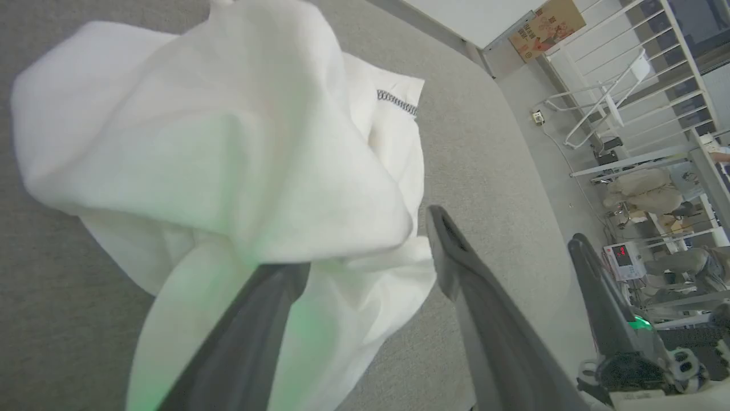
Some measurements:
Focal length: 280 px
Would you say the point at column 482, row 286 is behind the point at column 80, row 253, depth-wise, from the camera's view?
no
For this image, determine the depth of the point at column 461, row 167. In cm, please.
The camera is 35.9 cm from the point at column 461, row 167.
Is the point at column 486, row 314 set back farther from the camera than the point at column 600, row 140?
no
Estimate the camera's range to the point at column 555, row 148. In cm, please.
216.8 cm from the camera.
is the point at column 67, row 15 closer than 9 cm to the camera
no
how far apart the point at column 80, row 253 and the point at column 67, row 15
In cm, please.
Around 11.8 cm, point to point.
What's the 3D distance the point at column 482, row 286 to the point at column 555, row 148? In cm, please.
It comes to 259.6 cm.
